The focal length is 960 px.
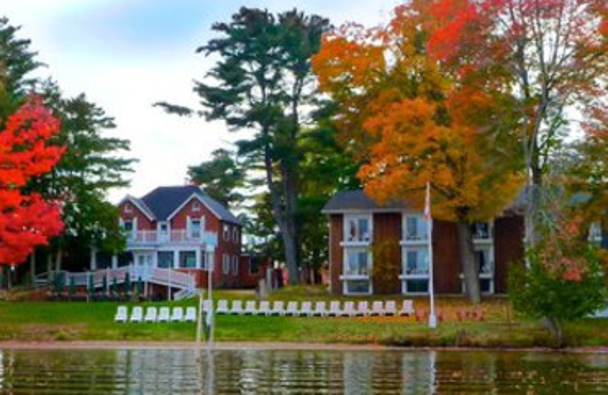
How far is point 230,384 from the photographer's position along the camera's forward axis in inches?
731

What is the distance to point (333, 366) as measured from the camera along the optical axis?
24.7 m

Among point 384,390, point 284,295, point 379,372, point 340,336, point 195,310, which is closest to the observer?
point 384,390

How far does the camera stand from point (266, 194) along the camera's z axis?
77.9 metres

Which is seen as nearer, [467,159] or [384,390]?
[384,390]

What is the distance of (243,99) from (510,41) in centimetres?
2982

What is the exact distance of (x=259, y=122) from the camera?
63324 millimetres

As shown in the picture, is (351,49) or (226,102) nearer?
(351,49)

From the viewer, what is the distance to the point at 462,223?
48146 millimetres

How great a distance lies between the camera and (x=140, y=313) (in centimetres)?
4303

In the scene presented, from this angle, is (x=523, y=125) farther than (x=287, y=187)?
No

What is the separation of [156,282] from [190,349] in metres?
31.9

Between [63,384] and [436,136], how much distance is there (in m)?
29.4

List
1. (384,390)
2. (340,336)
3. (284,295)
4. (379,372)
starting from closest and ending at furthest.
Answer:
(384,390)
(379,372)
(340,336)
(284,295)

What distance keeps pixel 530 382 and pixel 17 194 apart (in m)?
27.9

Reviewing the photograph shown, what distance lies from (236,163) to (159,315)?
23.6 m

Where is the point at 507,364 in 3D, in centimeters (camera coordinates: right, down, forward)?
(549, 451, 2550)

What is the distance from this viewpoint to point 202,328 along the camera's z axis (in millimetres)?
39781

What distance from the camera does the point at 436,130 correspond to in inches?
1749

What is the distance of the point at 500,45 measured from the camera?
3787cm

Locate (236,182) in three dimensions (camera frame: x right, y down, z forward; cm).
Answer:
(-456, -98, 6572)

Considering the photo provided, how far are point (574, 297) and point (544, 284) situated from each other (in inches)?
45.4

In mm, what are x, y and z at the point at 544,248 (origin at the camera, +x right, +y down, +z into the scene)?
(8789, 1854, 34626)
